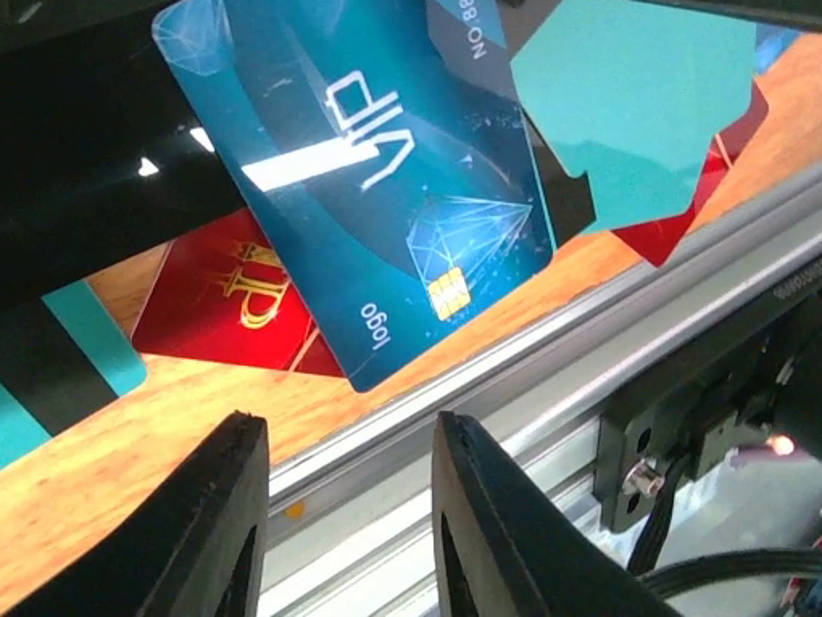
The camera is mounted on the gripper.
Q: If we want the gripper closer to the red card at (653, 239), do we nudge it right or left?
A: right
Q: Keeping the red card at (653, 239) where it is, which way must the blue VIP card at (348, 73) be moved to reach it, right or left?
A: right
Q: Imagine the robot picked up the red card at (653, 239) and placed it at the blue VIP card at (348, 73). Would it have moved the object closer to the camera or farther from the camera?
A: closer
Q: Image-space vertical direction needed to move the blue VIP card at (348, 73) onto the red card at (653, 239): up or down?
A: down
